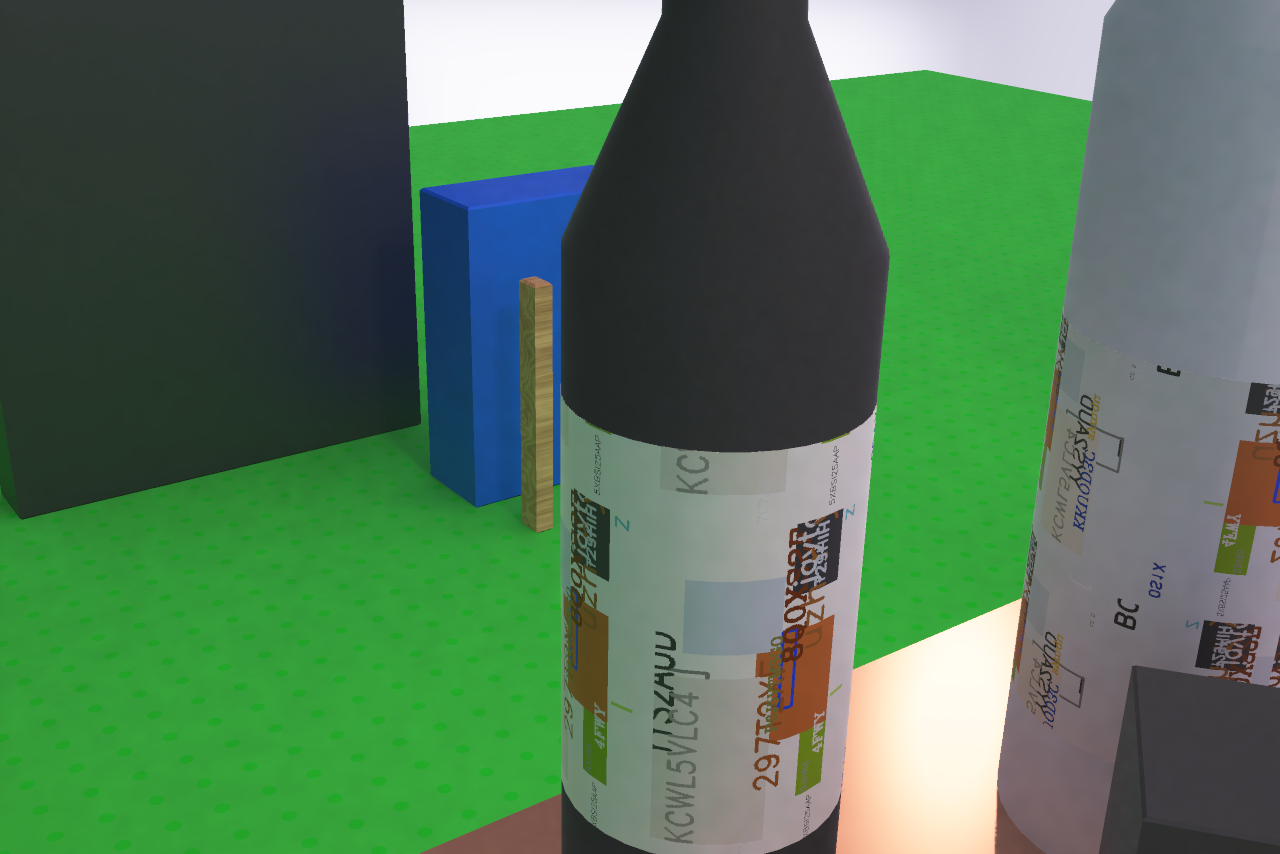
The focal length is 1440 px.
I need the actual distance from the spot at pixel (1051, 345) to the spot at pixel (607, 843), not the on-screen one. Use a full sentence. distance from the spot at pixel (1051, 345) to the spot at pixel (607, 843) is roughly 2.87 meters
How far away from the viewer does the spot at pixel (607, 843) sit? Use a full sentence. The camera is separated from the spot at pixel (607, 843) by 0.36 meters.
quick q: the spot at pixel (1182, 274) farther from cam than the spot at pixel (945, 334)? Reply YES or NO. NO.
